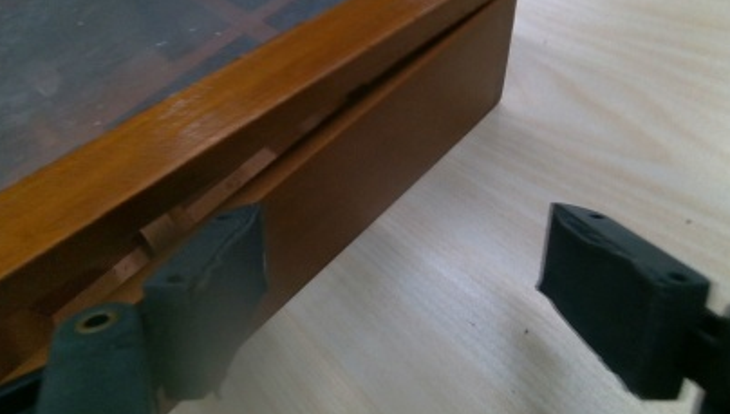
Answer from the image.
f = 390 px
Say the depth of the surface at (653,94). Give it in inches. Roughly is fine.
6 inches
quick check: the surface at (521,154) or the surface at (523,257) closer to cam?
the surface at (523,257)
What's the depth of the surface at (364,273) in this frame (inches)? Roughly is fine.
6 inches
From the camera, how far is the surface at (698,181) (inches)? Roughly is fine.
5 inches
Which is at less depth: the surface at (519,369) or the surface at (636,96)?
the surface at (519,369)
